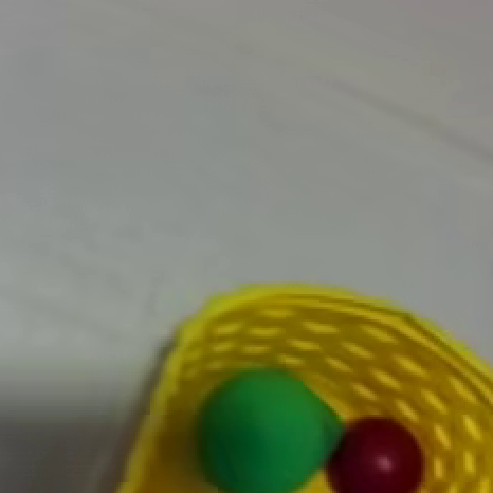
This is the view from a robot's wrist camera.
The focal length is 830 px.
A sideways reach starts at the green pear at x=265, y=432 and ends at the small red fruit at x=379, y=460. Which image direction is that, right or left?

right

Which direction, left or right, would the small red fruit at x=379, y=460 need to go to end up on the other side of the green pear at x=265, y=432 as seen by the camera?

left

